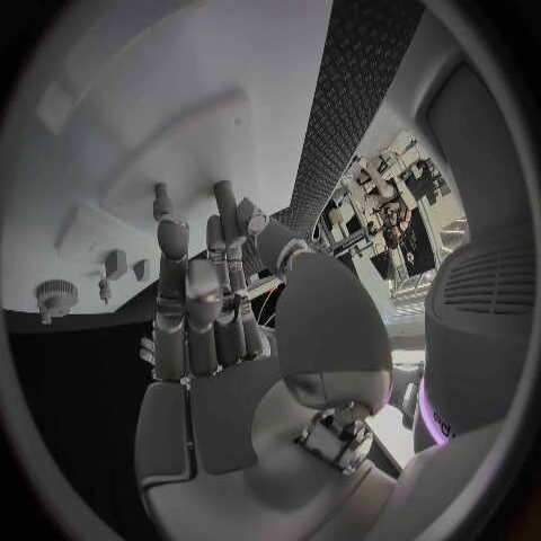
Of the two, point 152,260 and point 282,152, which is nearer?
point 282,152

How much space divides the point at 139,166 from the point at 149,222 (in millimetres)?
55

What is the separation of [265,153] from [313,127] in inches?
2.00

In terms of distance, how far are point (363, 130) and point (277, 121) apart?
4.82 inches

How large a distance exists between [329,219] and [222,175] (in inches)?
46.73

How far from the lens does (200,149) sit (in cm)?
8.2

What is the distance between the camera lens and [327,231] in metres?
1.12

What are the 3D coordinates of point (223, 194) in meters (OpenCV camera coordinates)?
(-0.033, -0.047, 0.110)

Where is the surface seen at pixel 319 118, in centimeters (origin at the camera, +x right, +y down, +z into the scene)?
(4.6, -10.6, 10.4)

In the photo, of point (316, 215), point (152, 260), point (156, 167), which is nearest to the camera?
point (156, 167)

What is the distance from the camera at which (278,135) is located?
4.05 inches

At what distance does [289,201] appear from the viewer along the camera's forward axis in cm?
21.3

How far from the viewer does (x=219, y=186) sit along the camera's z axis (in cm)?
11.2

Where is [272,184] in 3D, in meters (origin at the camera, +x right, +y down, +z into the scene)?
(0.006, -0.075, 0.158)

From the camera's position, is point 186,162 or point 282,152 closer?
point 186,162

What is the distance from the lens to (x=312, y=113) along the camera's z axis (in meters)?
0.10

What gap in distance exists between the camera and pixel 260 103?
73 mm

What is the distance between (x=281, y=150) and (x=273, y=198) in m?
0.07

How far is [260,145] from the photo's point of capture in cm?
10.5

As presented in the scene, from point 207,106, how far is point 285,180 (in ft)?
0.38

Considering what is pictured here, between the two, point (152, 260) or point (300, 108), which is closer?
point (300, 108)

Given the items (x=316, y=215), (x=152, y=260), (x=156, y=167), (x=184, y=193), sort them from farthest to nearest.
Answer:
1. (x=316, y=215)
2. (x=152, y=260)
3. (x=184, y=193)
4. (x=156, y=167)

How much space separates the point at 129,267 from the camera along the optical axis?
14.4cm
